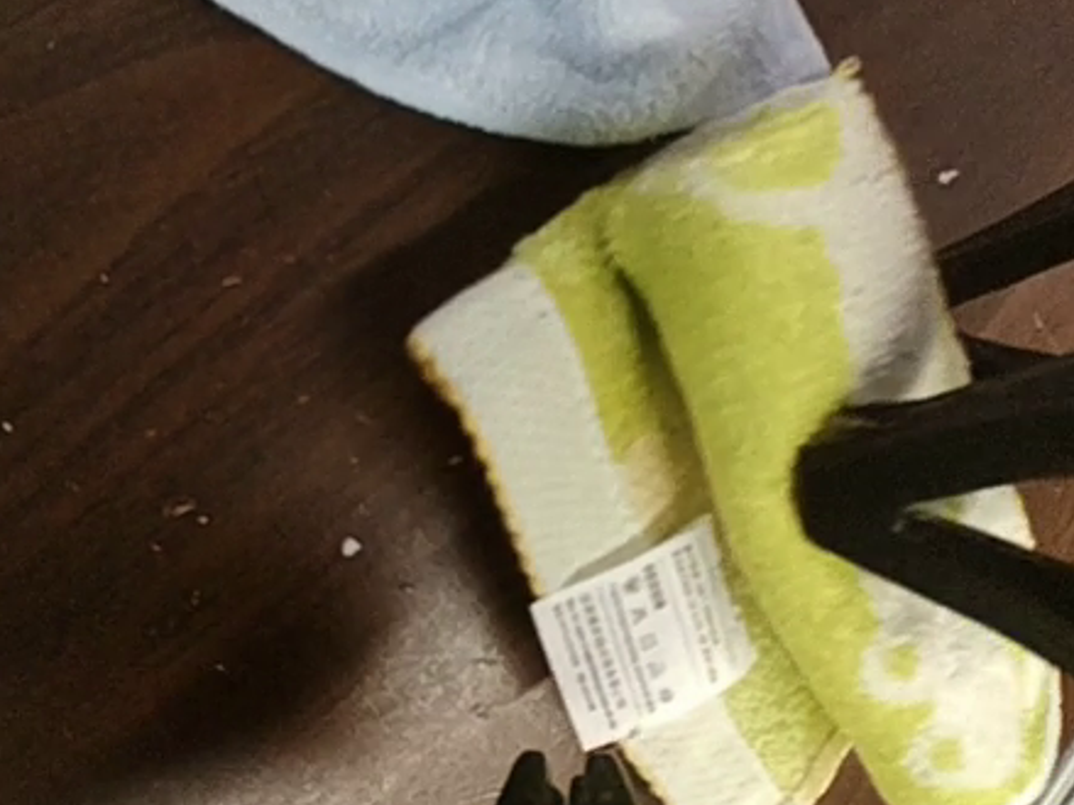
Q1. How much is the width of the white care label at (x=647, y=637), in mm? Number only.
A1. 31

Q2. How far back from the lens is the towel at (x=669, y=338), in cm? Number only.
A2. 11.7

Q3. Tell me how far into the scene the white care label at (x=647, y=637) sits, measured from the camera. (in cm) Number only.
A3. 12.4

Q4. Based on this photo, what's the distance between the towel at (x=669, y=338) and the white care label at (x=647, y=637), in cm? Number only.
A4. 4.7

